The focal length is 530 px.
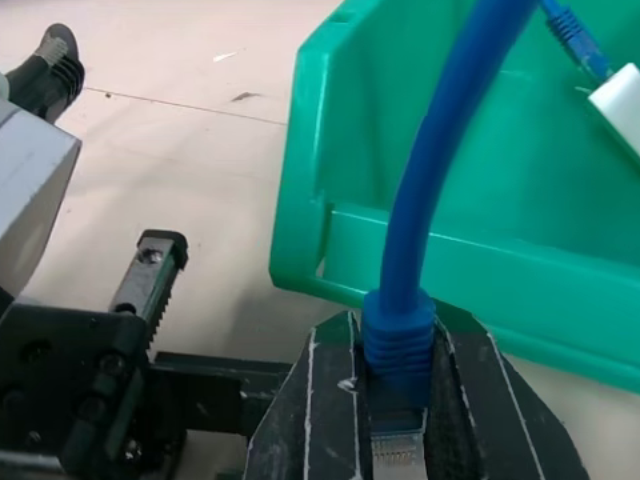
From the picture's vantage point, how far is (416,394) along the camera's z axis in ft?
0.264

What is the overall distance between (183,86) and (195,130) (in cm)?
5.2

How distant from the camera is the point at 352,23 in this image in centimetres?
14.4

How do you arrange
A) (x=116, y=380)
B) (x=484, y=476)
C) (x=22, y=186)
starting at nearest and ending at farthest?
(x=484, y=476)
(x=22, y=186)
(x=116, y=380)

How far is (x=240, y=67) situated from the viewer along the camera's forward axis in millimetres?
337

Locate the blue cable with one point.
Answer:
(450, 147)

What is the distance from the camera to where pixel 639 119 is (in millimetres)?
198

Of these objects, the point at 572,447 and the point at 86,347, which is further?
the point at 86,347

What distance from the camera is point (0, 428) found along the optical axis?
0.099m

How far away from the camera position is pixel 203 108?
308 mm

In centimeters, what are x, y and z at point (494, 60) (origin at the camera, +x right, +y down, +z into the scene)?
(2.0, -2.1, 6.1)

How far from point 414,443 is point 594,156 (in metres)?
0.192

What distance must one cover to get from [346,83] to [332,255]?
0.152 ft

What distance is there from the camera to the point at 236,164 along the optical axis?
26.6cm

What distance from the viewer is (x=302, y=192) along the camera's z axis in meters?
0.134

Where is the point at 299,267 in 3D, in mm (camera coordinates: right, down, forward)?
(-5, 7, 136)

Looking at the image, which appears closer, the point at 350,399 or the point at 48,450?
the point at 350,399

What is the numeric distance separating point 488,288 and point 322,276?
1.64 inches
